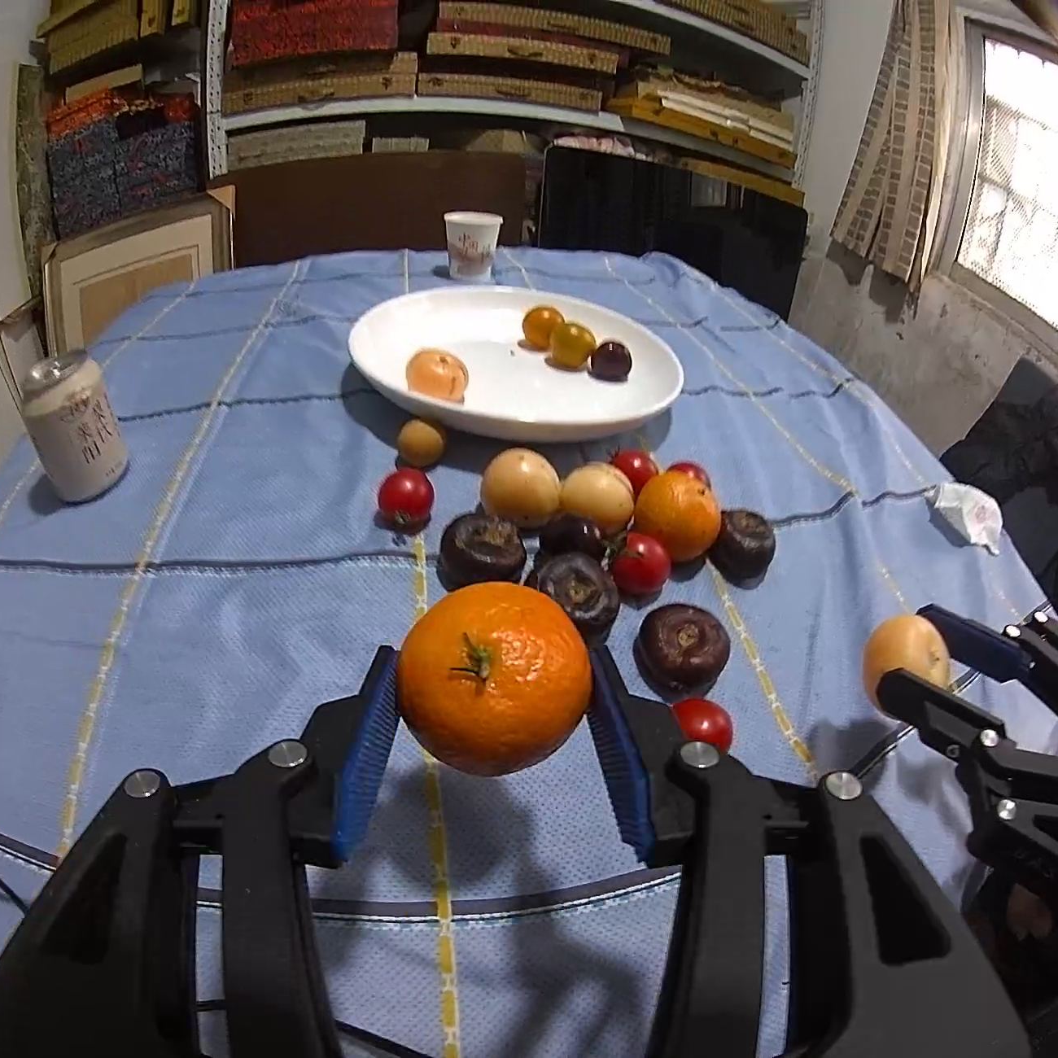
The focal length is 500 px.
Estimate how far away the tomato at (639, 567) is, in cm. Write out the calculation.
True size: about 2.9 cm
Endpoints: (626, 594), (655, 540)
Apparent size = sqrt((655 - 626)^2 + (594 - 540)^2) = 61 px
Depth = focal length * true size / apparent size = 500 * 2.9 / 61 = 23.8 cm
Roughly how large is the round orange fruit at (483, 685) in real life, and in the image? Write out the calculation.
True size: about 4.2 cm
Endpoints: (415, 737), (570, 620)
Apparent size = sqrt((570 - 415)^2 + (737 - 620)^2) = 194 px
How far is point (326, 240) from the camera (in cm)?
114.6
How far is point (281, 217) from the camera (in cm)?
107.3
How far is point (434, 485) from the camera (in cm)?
28.5
